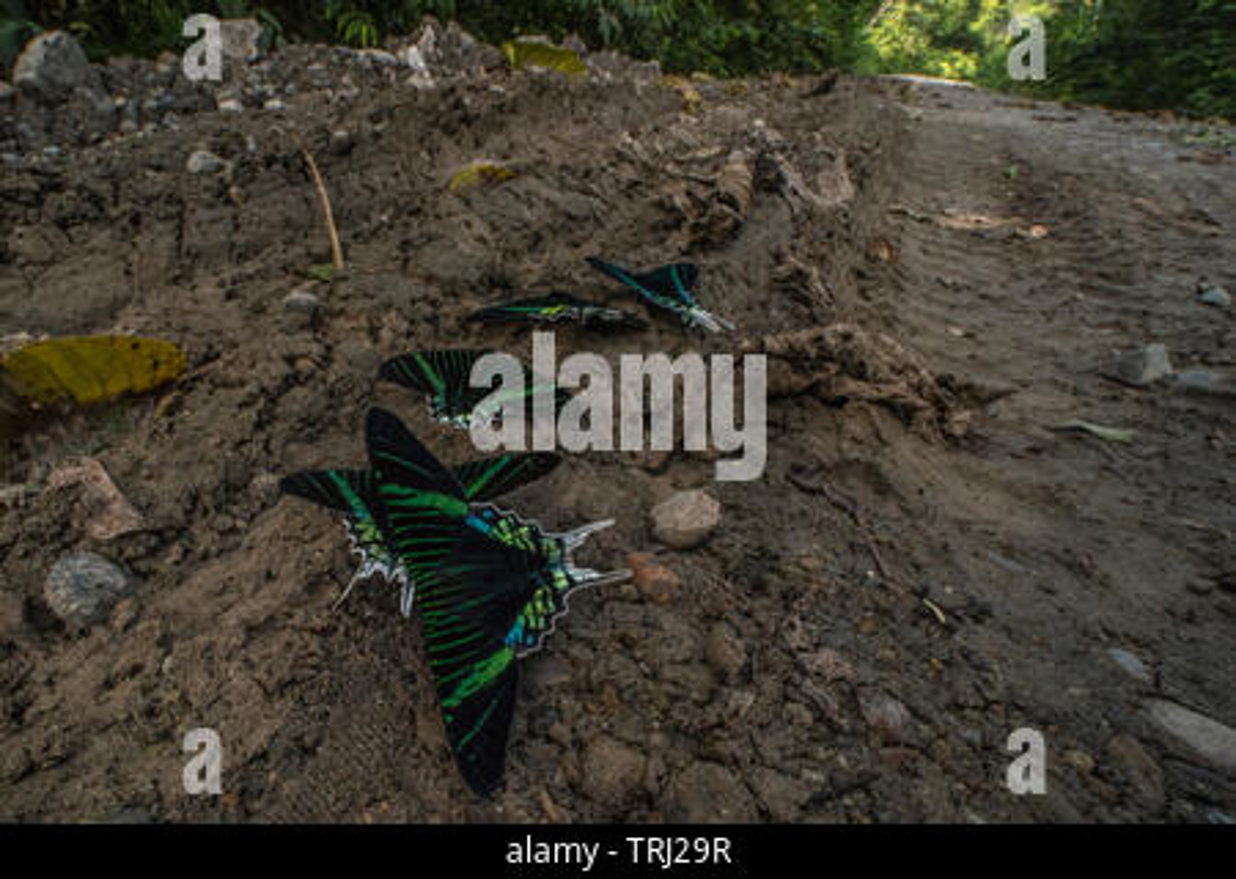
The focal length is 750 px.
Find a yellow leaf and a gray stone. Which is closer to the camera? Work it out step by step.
Yellow leaf: at (542, 56), depth ~ 59.3 cm
Gray stone: at (86, 589), depth ~ 20.1 cm
Compare the depths: 20.1 < 59.3
Closer to the camera: gray stone
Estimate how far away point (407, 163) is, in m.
0.418
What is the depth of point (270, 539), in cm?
22.1
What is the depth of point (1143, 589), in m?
0.240
